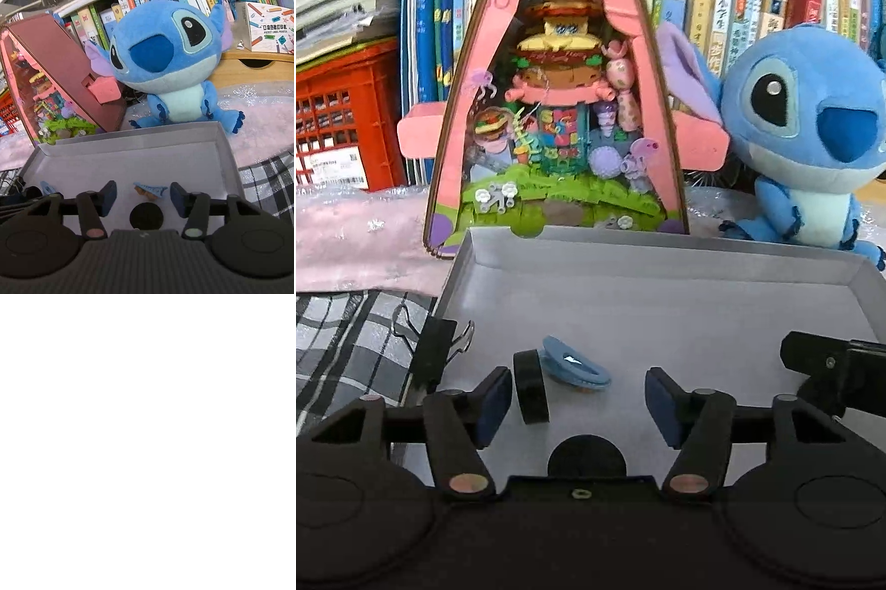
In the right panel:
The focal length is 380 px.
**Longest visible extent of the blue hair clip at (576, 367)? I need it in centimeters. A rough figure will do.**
4 centimeters

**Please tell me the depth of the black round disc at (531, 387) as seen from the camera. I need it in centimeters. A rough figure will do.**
15 centimeters

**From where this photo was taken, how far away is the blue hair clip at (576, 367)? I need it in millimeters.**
176 millimeters

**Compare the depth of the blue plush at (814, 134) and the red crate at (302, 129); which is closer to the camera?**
the blue plush

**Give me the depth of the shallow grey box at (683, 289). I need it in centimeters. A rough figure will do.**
23 centimeters

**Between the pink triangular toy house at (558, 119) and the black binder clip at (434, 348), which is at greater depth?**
the pink triangular toy house

